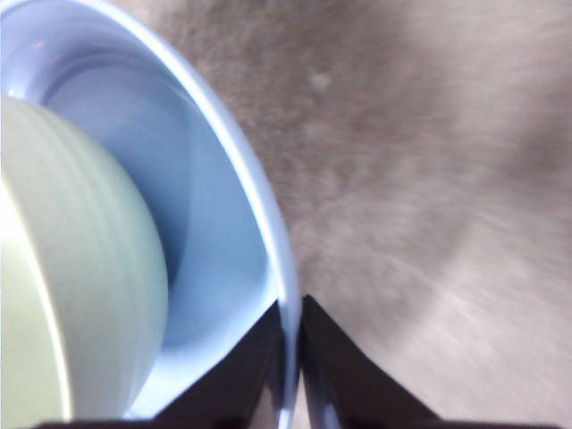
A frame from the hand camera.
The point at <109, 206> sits 11.5 centimeters from the camera.
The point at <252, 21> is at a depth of 18.4 centimeters.
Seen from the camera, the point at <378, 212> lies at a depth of 16.5 centimeters.
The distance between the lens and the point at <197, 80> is 9.9 centimeters.
